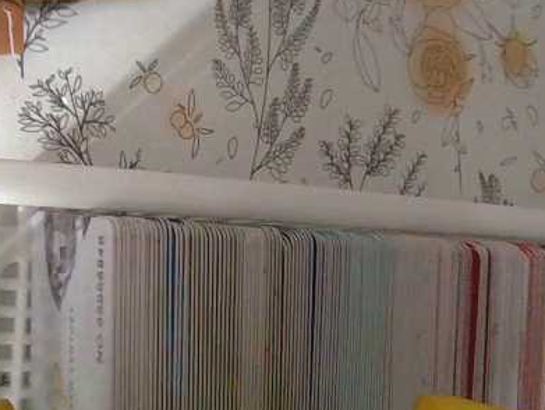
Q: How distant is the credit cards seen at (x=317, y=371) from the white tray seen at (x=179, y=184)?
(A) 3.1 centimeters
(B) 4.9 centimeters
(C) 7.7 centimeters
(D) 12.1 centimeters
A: (B)
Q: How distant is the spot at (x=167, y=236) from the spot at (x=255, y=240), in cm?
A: 1.8 centimeters
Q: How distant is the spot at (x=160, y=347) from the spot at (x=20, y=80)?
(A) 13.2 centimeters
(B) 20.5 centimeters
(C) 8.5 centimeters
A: (C)
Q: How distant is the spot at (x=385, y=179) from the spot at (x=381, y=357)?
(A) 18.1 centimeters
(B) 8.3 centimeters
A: (B)
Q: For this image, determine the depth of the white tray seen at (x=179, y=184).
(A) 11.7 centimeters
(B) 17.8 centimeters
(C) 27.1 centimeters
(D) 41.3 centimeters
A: (A)
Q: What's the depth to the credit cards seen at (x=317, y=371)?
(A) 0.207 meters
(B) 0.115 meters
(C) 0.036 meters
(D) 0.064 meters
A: (B)
